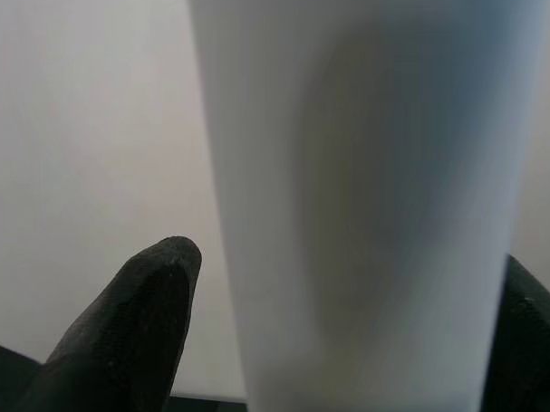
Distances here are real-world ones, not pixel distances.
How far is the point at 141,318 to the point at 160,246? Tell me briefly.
roughly 26 mm

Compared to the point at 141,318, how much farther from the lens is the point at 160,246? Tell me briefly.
23 mm, approximately.

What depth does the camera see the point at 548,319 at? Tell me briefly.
70 mm.

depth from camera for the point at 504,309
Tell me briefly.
Roughly 60 mm.

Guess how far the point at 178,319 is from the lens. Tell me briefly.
79 mm from the camera.

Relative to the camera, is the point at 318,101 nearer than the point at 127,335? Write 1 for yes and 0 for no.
0

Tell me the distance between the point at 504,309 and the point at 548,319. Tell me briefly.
Around 18 mm.

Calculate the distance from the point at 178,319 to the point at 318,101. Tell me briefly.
59 mm

